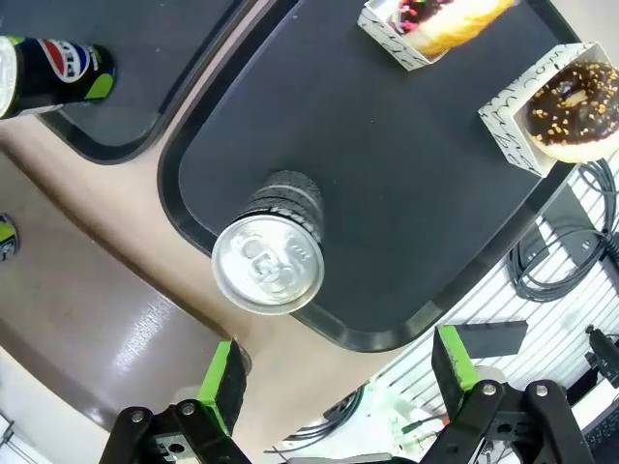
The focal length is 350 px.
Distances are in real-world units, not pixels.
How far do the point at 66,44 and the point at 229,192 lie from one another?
17.2 centimetres

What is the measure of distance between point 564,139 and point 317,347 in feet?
0.903

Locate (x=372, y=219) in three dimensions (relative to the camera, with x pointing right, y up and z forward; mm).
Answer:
(45, 24, 275)

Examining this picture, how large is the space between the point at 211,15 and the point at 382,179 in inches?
7.13

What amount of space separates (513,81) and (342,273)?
0.701 ft

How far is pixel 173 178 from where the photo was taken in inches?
10.16

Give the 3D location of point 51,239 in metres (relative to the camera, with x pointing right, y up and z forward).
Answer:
(-0.267, 0.011, 0.282)

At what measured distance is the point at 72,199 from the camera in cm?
26.8

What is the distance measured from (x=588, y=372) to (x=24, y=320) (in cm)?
100.4

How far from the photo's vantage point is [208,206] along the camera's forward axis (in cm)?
27.0

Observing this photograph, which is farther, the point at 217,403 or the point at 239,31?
the point at 239,31

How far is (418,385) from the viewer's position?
548 millimetres

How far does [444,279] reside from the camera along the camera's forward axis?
29.8 cm

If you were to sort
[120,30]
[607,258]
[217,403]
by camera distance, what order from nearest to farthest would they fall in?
[217,403], [120,30], [607,258]

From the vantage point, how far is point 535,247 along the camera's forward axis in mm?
428

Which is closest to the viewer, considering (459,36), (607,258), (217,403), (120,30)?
(217,403)

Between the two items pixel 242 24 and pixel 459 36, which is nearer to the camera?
pixel 459 36

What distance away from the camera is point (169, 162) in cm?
25.0

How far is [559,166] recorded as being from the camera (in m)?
0.248

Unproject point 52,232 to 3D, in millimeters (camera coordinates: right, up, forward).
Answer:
(-263, 17, 279)

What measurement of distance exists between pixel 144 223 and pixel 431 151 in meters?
0.245

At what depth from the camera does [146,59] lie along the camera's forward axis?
22.0cm
